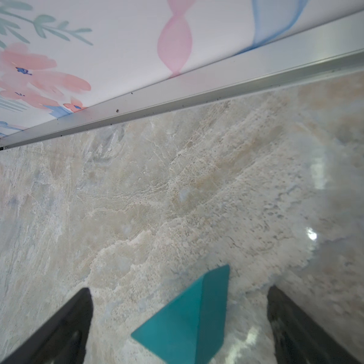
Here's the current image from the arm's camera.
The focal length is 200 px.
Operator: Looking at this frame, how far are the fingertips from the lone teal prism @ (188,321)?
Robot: 0.9 centimetres
